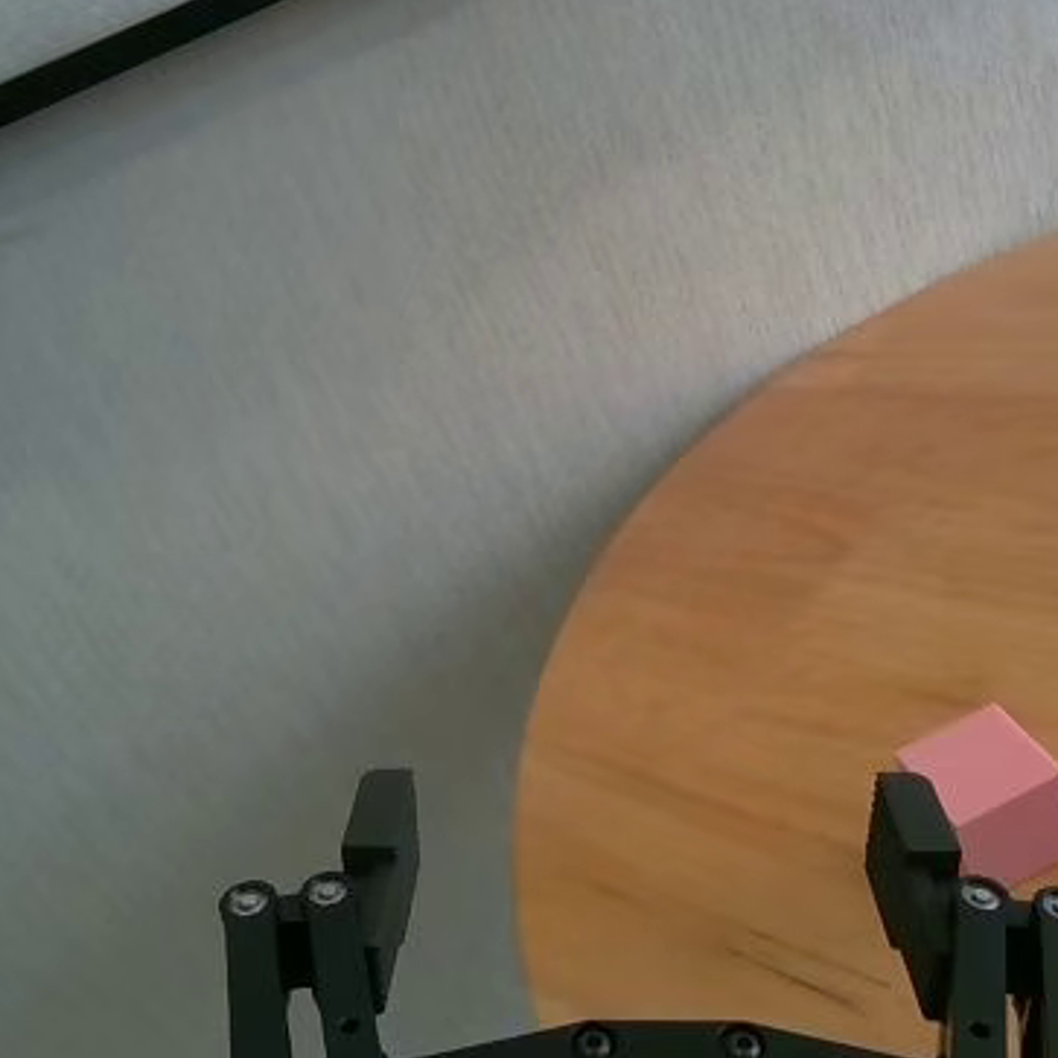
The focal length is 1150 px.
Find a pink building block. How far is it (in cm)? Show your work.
Position in the image: (998, 782)
Endpoints: (955, 723), (1045, 870)
Span in the image = √((1045 − 955)² + (870 − 723)²) = 172 px
Actual span ≈ 4.1 cm
Depth = focal length × actual span ÷ span in the image = 1150 × 4.1 ÷ 172 = 27.4 cm
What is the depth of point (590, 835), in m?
0.353
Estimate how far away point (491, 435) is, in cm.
52.9
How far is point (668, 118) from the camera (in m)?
0.498
